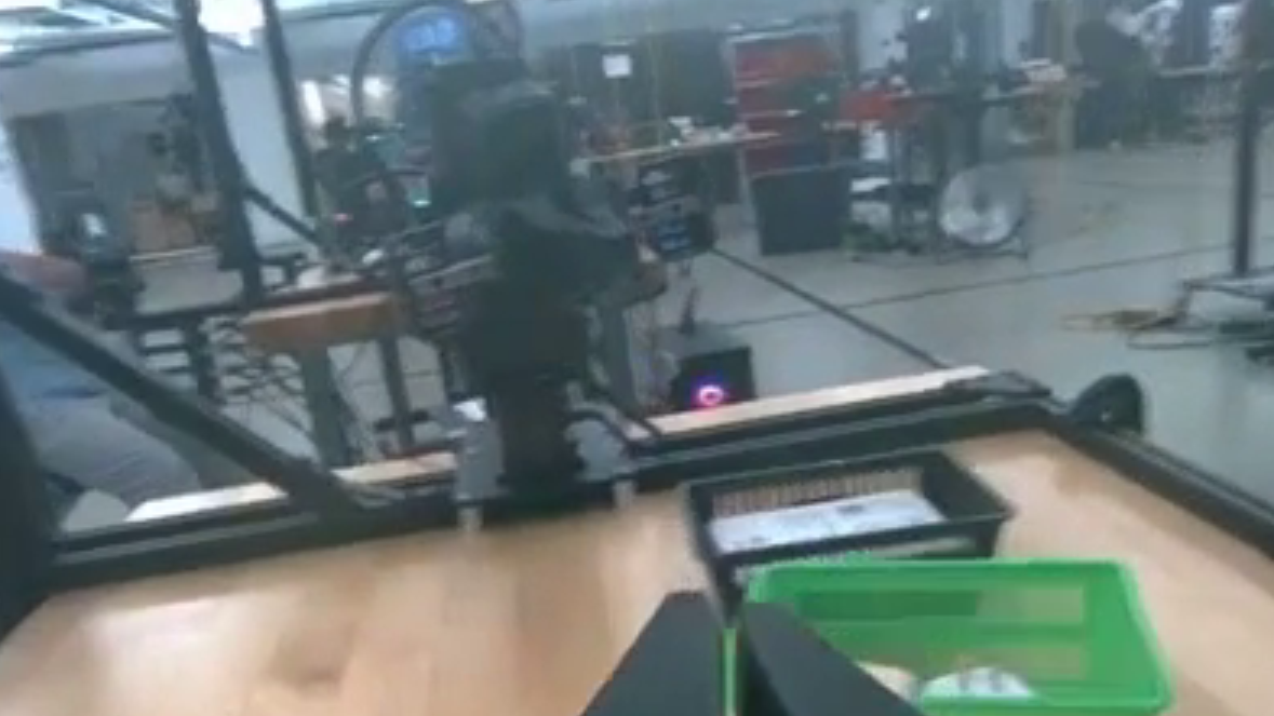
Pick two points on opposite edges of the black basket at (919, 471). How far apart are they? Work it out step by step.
True size ≈ 15.5 cm
Opposite edges: (697, 550), (989, 488)
Apparent size = √((989 − 697)² + (550 − 488)²) = 299 px
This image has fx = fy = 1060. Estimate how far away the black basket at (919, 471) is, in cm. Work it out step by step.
Distance from the camera = focal length × true size ÷ apparent size = 1060 × 15.5 ÷ 299 = 54.9 cm
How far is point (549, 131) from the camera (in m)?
0.568
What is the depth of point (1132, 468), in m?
0.661
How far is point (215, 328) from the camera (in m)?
1.985
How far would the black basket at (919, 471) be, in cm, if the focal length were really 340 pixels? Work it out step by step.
Distance from the camera = focal length × true size ÷ apparent size = 340 × 15.5 ÷ 299 = 17.6 cm
